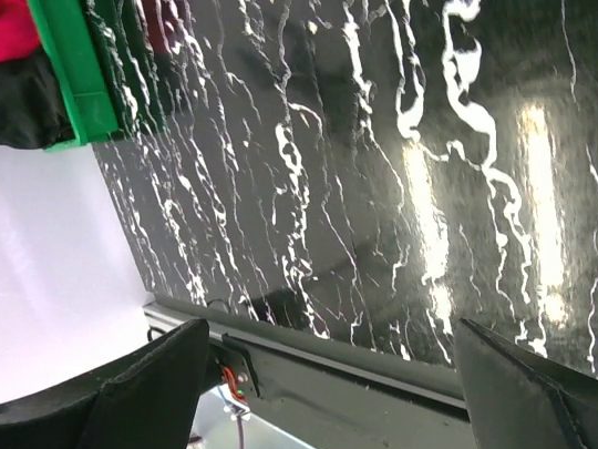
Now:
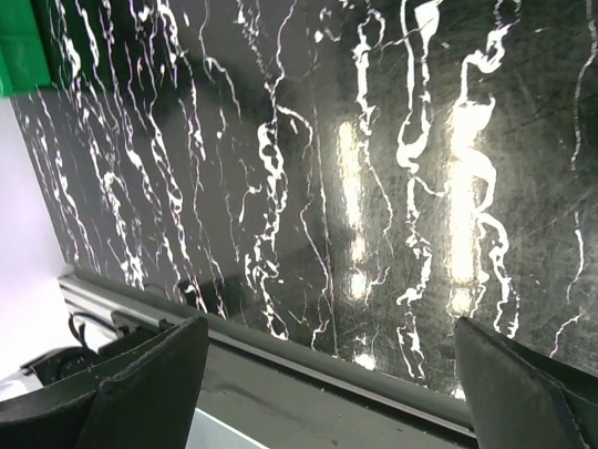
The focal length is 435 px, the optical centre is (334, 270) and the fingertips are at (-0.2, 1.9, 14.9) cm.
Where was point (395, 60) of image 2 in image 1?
[382, 31]
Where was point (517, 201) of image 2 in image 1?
[522, 148]
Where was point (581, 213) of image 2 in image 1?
[592, 147]
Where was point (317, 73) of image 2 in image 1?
[317, 63]
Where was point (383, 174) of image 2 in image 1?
[389, 149]
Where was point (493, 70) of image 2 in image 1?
[474, 15]
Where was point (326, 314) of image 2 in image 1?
[359, 306]
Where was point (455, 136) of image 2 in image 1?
[449, 93]
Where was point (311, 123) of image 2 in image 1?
[319, 113]
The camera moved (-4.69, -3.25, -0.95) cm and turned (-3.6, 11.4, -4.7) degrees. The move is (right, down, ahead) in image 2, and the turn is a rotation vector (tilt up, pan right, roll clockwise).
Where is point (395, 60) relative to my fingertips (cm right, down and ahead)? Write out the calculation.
In image 1: (382, 31)
Lens distortion: small
Without the rotation = (382, 31) rotated by (3.6, -11.4, 4.7) degrees = (317, -3)
Parallax in x = 317 - 395 = -78 px
Pixels from centre = 317 - 334 = -17 px
Depth = (focal length * move right - pixels from centre * move ahead) / parallax = (435 * (-4.69) - (-17) * (-0.95)) / (-78) = (-2040.15 - 16.15) / (-78) = -2056.3 / (-78) = 26.4 cm
Right of the camera ≈ 3.8 cm
Down from the camera ≈ -12.9 cm
Offset = (right, down, depth) - fingertips = (3.8, -12.9, 26.4) - (-0.2, 1.9, 14.9) = (4.0, -14.8, 11.5) cm
Would closing now pinch that exact spot? no
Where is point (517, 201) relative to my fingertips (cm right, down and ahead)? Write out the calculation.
In image 1: (522, 148)
Lens distortion: small
Without the rotation = (522, 148) rotated by (3.6, -11.4, 4.7) degrees = (438, 139)
Parallax in x = 438 - 517 = -79 px
Pixels from centre = 438 - 334 = 104 px
Depth = (focal length * move right - pixels from centre * move ahead) / parallax = (435 * (-4.69) - 104 * (-0.95)) / (-79) = (-2040.15 - (-98.8)) / (-79) = -1941.35 / (-79) = 24.6 cm
Right of the camera = (x - centre x) * depth / focal length = (517 - 334) * 24.6 / 435 = 10.3 cm
Down from the camera = (y - centre y) * depth / focal length = (201 - 270) * 24.6 / 435 = -3.9 cm
Offset = (right, down, depth) - fingertips = (10.3, -3.9, 24.6) - (-0.2, 1.9, 14.9) = (10.5, -5.8, 9.7) cm
Would closing now pinch that exact spot? no
